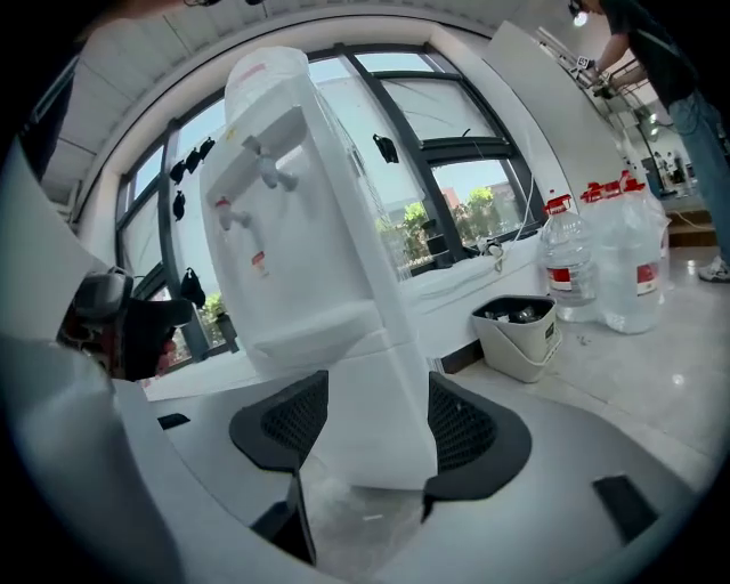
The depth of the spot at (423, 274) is 82.9 centimetres.
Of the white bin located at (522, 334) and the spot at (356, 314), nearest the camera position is the spot at (356, 314).
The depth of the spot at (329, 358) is 20.8 centimetres.
